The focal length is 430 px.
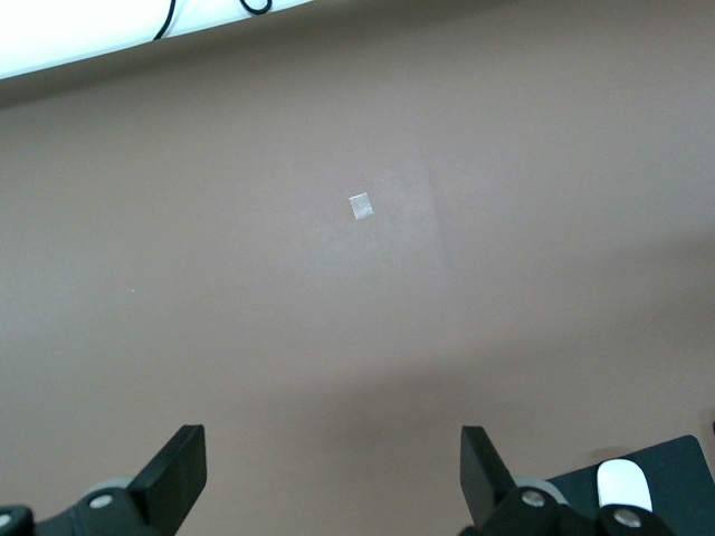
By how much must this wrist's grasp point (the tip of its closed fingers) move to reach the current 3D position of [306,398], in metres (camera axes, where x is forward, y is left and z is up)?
(0.401, 0.061, -0.101)

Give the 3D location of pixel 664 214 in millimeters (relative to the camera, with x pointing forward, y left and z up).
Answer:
(539, -381, 73)

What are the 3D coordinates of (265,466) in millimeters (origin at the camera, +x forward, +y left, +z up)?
(567, 126, -254)

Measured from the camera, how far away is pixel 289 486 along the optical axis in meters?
0.565

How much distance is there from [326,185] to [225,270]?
175mm

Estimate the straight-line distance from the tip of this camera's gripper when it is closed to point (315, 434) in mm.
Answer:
429

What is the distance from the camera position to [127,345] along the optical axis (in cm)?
58.1

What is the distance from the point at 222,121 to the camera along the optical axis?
576mm

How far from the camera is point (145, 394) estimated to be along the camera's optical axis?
1.899 feet

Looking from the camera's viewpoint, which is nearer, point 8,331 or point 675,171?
point 675,171

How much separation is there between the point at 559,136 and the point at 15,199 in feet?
2.414

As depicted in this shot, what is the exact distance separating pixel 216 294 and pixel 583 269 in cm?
47.6

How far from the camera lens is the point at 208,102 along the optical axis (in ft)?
1.895

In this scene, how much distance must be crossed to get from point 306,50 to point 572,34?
0.343 m

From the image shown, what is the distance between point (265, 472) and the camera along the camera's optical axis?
22.33 inches

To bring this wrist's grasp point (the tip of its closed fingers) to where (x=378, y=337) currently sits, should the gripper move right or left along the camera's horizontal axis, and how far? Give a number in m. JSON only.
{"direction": "right", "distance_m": 0.032}

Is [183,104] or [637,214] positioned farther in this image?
[183,104]

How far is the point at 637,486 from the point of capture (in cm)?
52.4

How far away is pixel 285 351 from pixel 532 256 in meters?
0.341

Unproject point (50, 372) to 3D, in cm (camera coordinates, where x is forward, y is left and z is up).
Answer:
(58.8, 42.5, -13.6)

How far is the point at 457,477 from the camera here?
21.69 inches

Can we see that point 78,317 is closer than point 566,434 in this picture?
No

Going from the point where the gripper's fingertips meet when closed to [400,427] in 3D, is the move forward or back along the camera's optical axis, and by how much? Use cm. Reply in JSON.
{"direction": "forward", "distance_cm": 39.2}

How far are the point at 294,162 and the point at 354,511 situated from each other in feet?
1.520

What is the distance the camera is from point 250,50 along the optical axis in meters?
0.574
